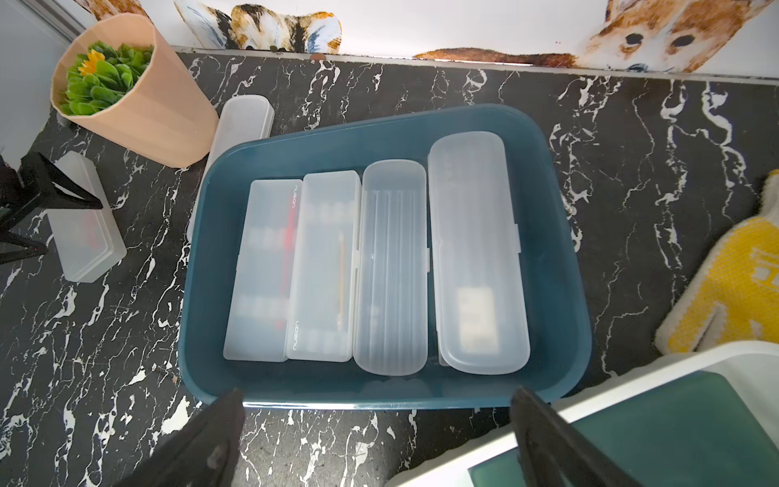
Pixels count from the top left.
What's the left-right separation from the fingertips to the dark blue storage box at (561, 252) in cm?
Answer: right by 14.7
Find the distance between the dark blue storage box at (561, 252) and the camera. Report lengths in cm. Just the number.
Answer: 22.1
